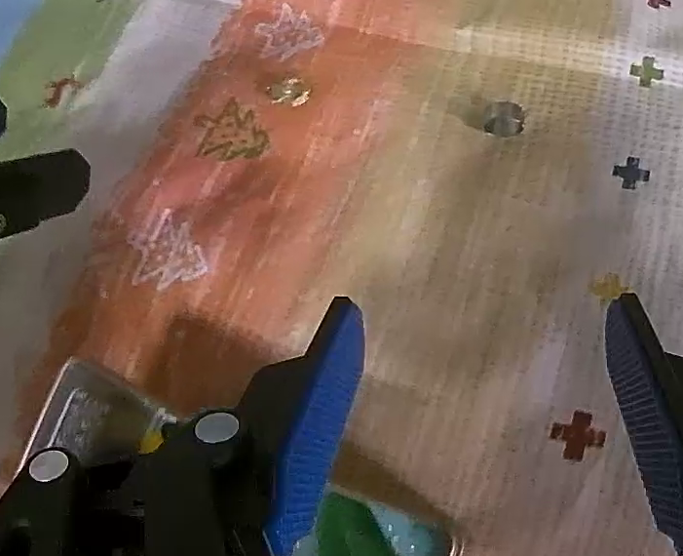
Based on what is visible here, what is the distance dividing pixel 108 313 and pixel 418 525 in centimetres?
17.6

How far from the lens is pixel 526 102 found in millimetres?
259

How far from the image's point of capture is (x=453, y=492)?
21.1cm

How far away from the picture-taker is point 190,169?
285mm

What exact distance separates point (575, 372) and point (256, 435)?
0.160m

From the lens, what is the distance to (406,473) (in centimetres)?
21.8

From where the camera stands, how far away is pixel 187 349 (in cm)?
25.6

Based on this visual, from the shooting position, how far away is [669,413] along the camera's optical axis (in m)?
0.079

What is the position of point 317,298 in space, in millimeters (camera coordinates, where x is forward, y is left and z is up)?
(251, 10, -9)

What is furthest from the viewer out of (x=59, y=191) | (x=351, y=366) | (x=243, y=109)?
(x=243, y=109)

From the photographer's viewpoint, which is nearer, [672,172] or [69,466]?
[69,466]

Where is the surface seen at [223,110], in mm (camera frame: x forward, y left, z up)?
(297, 63, 82)

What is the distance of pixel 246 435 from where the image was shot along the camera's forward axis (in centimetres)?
8.6

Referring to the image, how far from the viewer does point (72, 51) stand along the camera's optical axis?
344 millimetres

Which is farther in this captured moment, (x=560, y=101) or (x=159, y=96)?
(x=159, y=96)

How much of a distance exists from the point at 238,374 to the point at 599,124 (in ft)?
0.631

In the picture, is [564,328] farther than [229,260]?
No

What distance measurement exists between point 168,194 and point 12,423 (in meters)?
0.137

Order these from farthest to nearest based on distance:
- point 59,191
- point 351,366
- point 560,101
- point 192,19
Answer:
point 192,19
point 560,101
point 59,191
point 351,366

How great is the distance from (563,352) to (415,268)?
0.069 meters

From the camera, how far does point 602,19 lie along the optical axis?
0.860ft

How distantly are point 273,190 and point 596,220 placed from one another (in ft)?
0.474

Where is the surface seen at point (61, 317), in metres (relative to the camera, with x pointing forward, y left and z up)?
(0.265, 0.135, -0.024)
